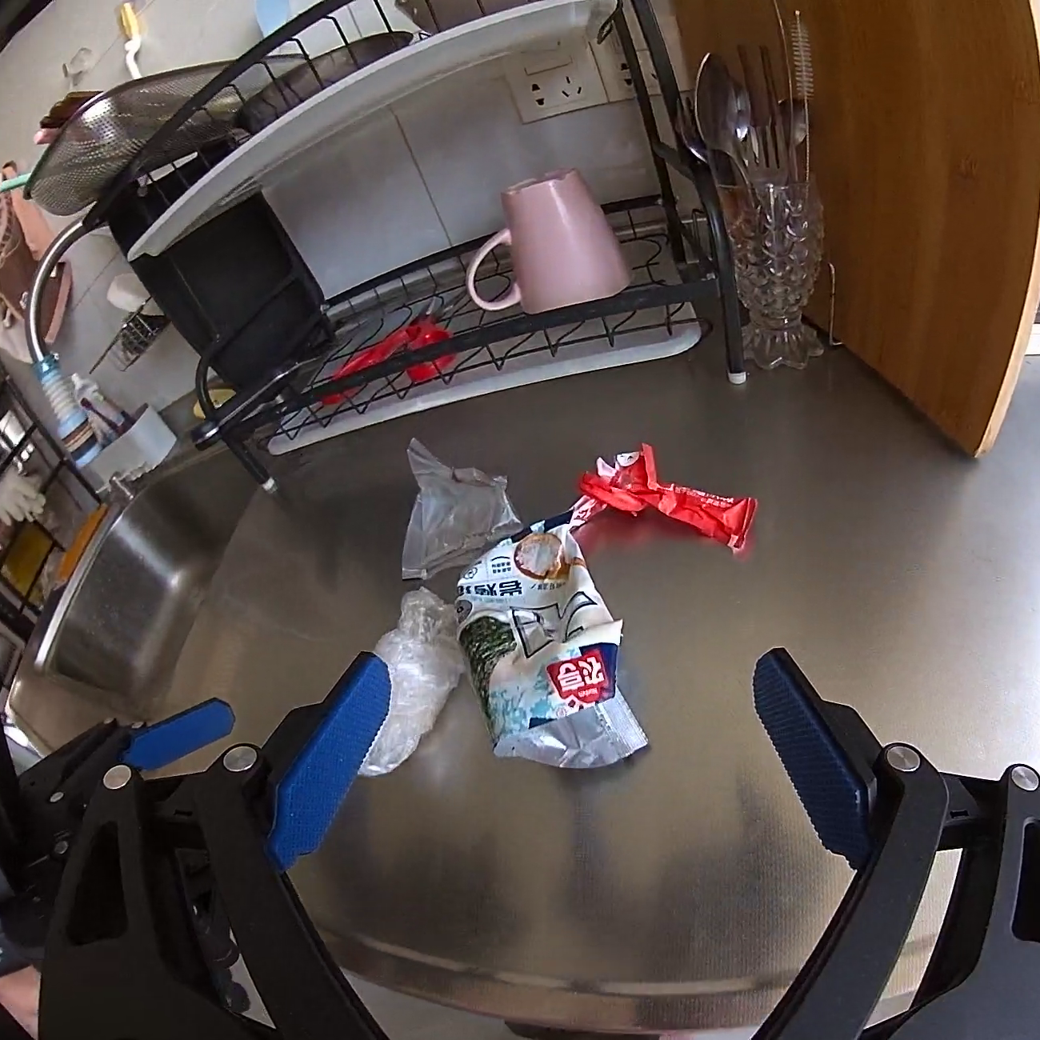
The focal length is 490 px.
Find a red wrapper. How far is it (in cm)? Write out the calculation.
Pixel: (629, 486)
Opposite edges: (580, 478), (755, 507)
Span in pixels = √((755 − 580)² + (507 − 478)²) = 177 px
Physical span ≈ 8.8 cm
Depth = focal length × physical span ÷ span in pixels = 490 × 8.8 ÷ 177 = 24.4 cm
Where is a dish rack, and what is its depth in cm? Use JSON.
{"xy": [682, 262], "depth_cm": 37.9}
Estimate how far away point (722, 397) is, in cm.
29.9
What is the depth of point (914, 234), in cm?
18.2
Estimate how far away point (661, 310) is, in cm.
31.7
